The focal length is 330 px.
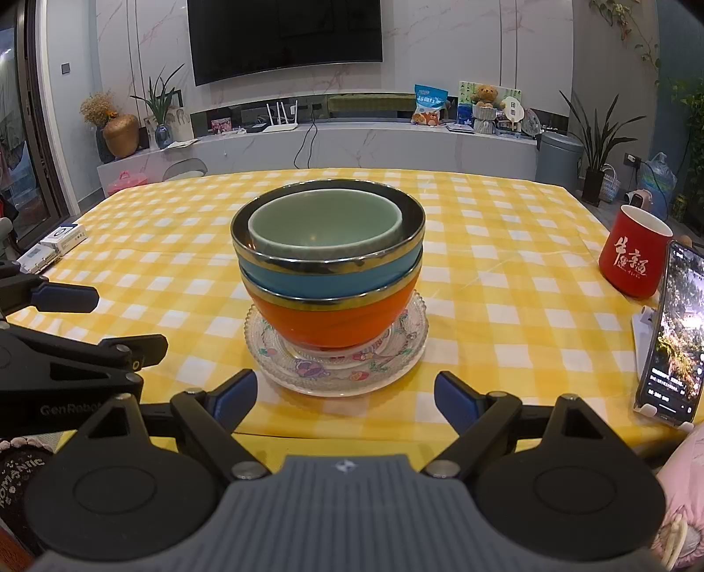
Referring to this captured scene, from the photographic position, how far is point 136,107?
183.6cm

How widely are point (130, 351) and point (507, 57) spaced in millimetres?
2152

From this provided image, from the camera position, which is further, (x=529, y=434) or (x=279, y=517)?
(x=529, y=434)

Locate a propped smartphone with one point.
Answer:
[674, 335]

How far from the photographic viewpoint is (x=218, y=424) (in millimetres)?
74

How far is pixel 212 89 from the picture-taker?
175.7 centimetres

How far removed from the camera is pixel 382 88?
5.449ft

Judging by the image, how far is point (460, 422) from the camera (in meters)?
0.107

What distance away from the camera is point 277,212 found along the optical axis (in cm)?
22.1

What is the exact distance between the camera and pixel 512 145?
1498mm

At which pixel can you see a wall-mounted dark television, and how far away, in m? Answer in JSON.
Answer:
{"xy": [286, 35], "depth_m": 1.435}

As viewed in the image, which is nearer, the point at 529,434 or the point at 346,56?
the point at 529,434

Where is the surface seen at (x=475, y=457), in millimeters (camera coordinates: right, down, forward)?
(28, 34, 61)

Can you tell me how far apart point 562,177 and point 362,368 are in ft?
5.525

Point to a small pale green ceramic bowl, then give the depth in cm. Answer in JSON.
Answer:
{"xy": [325, 224], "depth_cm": 22.4}

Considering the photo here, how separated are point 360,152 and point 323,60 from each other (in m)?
0.610

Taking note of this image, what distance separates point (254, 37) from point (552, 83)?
5.931 ft

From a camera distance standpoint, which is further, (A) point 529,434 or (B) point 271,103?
(B) point 271,103

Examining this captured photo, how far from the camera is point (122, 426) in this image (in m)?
0.070

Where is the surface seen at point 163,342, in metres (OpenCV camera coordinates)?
(-0.105, 0.026, 0.167)
